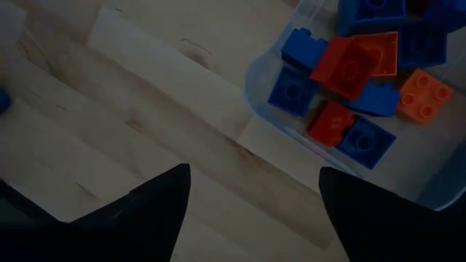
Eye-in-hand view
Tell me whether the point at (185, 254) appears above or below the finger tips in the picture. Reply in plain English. The point at (185, 254) appears below the finger tips in the picture.
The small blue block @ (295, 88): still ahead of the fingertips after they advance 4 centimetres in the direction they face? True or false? true
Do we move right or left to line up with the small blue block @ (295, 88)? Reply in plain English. To reach the small blue block @ (295, 88), the hand has to go right.
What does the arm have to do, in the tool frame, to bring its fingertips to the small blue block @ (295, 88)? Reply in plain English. The TCP reaches the small blue block @ (295, 88) after a tool-frame translation of 3.8 centimetres right, 2.2 centimetres up and 9.6 centimetres forward.
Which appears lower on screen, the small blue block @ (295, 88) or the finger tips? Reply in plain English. The finger tips are lower in the image.
